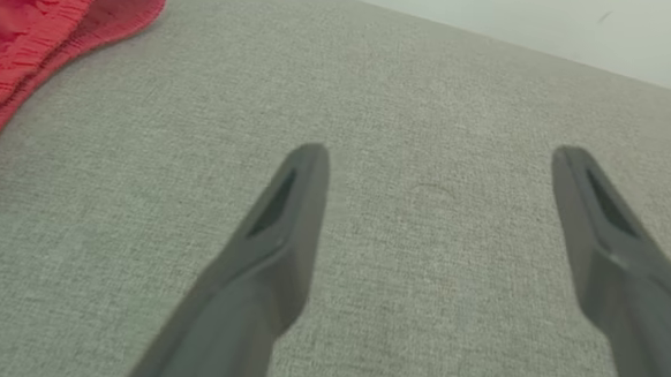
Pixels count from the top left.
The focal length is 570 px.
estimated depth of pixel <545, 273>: 237 mm.
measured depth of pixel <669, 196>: 297 mm.
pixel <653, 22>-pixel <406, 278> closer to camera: Pixel <406, 278>.
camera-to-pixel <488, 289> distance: 228 mm.
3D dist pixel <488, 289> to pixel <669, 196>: 150 mm.
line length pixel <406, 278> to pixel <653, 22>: 554 mm.
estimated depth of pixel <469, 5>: 621 mm.
